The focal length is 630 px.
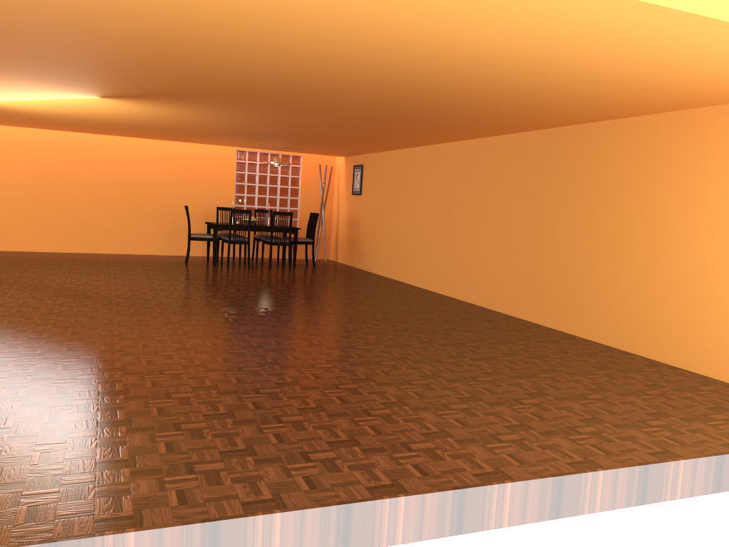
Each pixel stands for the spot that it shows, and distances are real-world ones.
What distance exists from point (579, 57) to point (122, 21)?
84.4 inches

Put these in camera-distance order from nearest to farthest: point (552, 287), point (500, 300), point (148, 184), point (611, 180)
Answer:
point (611, 180) < point (552, 287) < point (500, 300) < point (148, 184)

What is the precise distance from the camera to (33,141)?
892cm

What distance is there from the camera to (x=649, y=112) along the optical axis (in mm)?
4419

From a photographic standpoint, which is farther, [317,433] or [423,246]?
[423,246]

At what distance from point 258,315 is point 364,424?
258 centimetres

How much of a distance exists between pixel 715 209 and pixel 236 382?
10.3 ft

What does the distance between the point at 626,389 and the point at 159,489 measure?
267 centimetres

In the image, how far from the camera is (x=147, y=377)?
10.6 feet

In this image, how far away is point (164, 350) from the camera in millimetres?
3825

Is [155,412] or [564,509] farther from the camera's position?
[155,412]

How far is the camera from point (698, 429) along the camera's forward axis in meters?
2.96

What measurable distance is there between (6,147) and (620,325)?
27.3 feet

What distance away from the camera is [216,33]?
3003 millimetres

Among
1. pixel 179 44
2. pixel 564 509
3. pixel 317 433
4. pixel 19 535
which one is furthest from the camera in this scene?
pixel 179 44

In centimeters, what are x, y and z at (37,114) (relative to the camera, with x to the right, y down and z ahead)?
(-354, -172, 684)

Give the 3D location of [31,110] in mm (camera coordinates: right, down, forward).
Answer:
(-3449, -1686, 6543)

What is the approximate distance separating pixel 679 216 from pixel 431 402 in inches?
92.3

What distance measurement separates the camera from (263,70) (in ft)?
12.5

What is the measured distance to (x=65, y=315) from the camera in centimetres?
469

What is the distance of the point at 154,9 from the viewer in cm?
267

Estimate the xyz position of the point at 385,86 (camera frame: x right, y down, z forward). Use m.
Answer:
(0.13, -1.20, 4.05)
